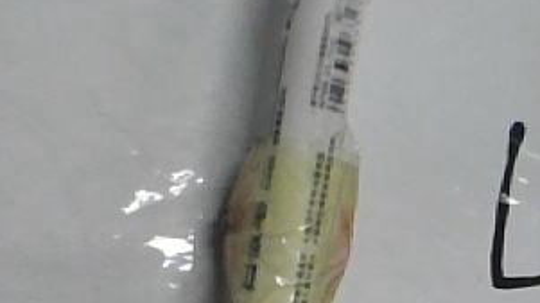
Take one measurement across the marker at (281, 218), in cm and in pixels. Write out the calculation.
True span ≈ 2.7 cm
Edges: (226, 211), (353, 228)
Apparent span = √((353 − 226)² + (228 − 211)²) = 128 px
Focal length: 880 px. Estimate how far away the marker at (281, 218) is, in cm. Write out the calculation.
Distance from the camera = focal length × true span ÷ apparent span = 880 × 2.7 ÷ 128 = 18.6 cm
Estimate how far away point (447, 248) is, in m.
0.222
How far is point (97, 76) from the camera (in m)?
0.181
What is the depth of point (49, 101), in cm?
17.8
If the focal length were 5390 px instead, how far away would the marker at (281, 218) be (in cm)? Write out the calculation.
Distance from the camera = focal length × true span ÷ apparent span = 5390 × 2.7 ÷ 128 = 113.7 cm
